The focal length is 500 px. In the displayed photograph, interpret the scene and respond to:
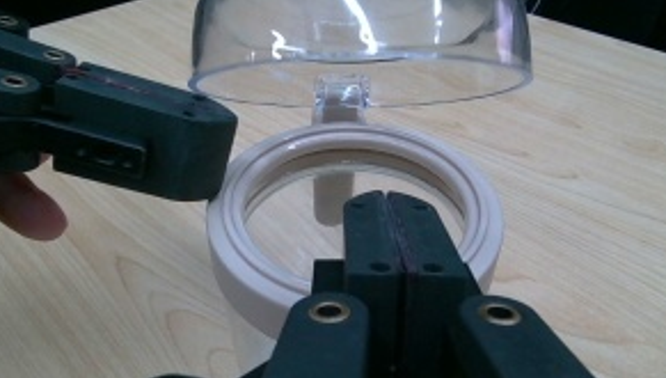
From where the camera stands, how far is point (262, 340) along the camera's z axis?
0.11 metres

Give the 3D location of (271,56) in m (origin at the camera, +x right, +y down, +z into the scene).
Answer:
(-0.012, -0.027, 0.102)

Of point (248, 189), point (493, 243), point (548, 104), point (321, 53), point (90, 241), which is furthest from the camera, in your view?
point (548, 104)

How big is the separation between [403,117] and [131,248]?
0.20 metres

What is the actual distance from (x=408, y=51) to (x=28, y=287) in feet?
0.71

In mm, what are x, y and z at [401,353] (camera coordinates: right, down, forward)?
(11, 27, 79)

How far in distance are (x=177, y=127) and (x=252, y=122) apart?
22.9 cm

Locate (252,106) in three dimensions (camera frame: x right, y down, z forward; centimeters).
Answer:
(-5.7, -5.8, 35.8)

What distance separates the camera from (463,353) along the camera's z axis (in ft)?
0.22

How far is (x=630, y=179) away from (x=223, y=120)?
0.27 m

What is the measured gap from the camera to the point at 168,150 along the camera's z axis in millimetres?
119

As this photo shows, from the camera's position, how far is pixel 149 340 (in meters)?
0.21

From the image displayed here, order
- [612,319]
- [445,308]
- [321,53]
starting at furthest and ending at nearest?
[612,319] > [321,53] > [445,308]

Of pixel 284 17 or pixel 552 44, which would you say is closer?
pixel 284 17

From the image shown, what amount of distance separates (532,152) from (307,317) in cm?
28.3

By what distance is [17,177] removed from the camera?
0.470 feet

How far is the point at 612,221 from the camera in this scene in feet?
0.87

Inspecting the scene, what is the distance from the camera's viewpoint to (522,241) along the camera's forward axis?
0.830 feet

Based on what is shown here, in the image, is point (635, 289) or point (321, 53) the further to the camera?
point (635, 289)

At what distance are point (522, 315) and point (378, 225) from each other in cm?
3.4

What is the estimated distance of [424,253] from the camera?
8.4cm

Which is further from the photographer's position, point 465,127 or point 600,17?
point 600,17

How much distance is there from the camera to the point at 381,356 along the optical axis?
79mm
